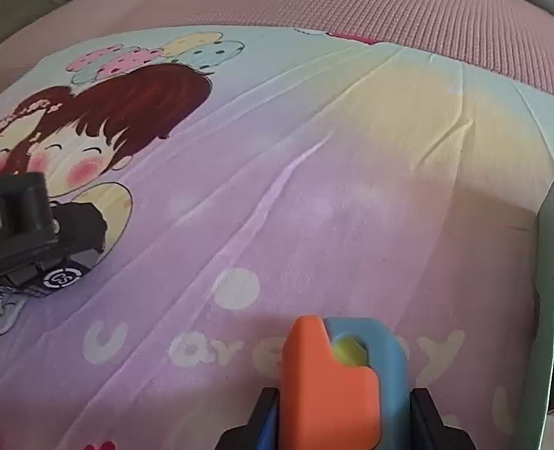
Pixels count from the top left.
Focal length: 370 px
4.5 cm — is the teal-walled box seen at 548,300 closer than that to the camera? Nope
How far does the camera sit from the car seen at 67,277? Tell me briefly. I'd say 14 cm.
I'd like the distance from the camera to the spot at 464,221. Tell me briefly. Roughly 15 cm.
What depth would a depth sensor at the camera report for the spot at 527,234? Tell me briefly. It's 14 cm away.
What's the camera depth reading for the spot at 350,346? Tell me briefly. 10 cm from the camera.
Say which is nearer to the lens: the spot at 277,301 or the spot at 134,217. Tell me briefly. The spot at 277,301 is the nearer one.
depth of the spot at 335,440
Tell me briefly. About 9 cm.
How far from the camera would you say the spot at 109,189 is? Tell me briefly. Somewhere near 19 cm.
